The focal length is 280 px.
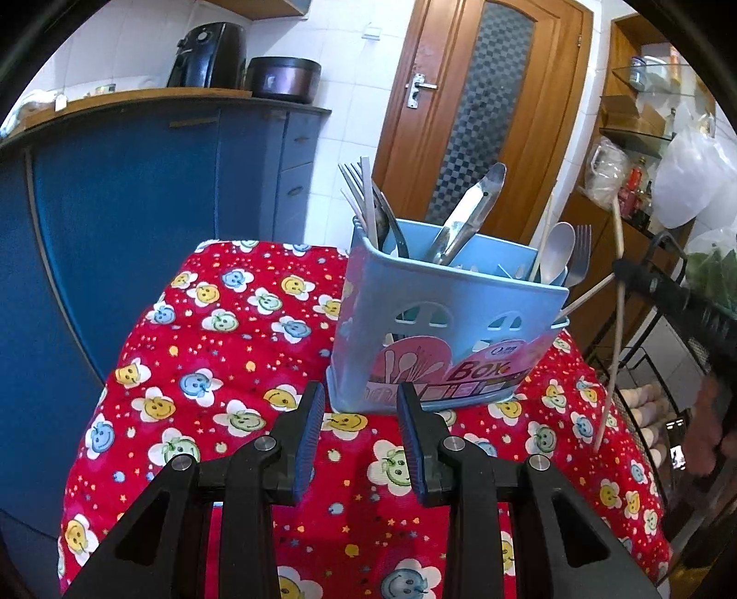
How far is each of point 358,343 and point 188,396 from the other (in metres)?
0.149

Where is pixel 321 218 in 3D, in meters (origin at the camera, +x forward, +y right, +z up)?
(1.428, -0.219, 0.511)

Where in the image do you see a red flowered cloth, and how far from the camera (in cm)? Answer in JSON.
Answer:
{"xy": [221, 350], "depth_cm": 23.4}

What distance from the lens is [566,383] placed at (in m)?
0.282

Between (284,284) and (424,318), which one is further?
(284,284)

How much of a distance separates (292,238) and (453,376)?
50.80 inches

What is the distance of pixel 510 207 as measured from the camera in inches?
46.77

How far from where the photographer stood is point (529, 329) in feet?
0.579

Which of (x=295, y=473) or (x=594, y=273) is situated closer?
(x=295, y=473)

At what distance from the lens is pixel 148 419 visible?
0.507 ft

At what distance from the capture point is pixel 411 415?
0.096 metres

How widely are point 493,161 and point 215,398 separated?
4.545 feet

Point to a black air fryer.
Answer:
(207, 55)

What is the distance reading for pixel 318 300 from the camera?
321 millimetres

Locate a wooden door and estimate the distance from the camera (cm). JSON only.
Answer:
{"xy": [484, 106], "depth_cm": 93.3}

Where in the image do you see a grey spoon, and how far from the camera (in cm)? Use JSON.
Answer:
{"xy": [558, 251], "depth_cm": 20.6}

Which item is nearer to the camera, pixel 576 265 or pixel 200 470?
pixel 200 470

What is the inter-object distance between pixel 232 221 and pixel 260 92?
57.9cm

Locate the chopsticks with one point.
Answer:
(619,322)

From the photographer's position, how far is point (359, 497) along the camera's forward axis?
15.7 cm

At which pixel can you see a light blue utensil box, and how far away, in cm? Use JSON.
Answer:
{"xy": [442, 337], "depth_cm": 16.2}

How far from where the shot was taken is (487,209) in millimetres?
168

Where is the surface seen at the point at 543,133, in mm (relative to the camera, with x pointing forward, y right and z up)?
(926, 845, 851)
